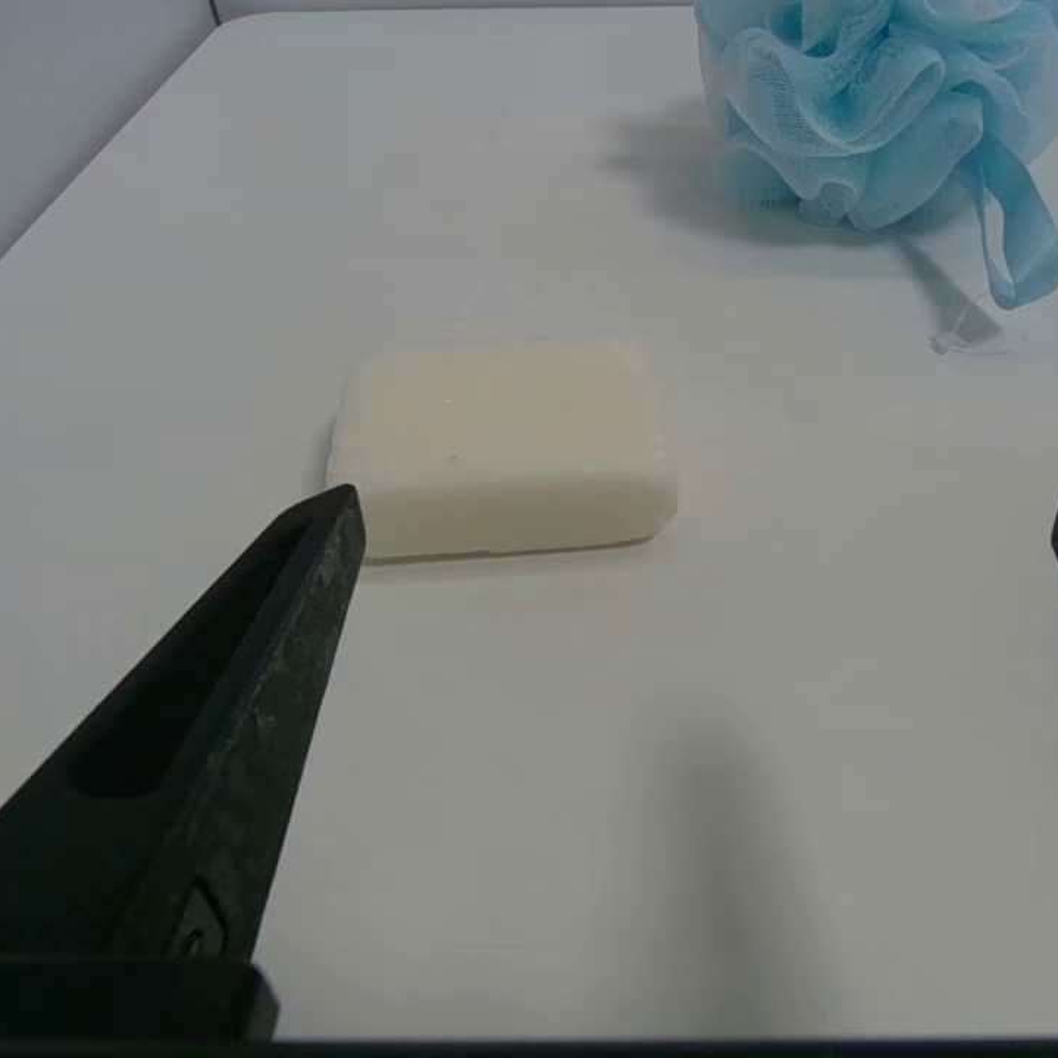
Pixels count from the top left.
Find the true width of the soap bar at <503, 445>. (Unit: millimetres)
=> 83 mm.
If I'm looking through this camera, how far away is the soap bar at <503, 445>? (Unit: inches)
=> 9.1 in.
